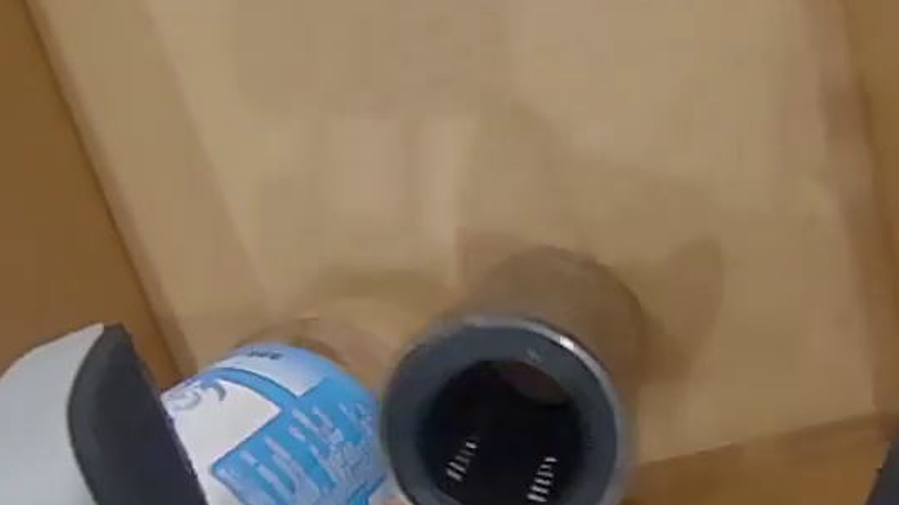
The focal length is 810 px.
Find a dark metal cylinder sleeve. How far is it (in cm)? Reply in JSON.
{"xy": [505, 406], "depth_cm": 17.6}
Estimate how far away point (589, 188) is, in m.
0.207
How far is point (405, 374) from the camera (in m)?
0.155
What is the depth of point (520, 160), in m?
0.207
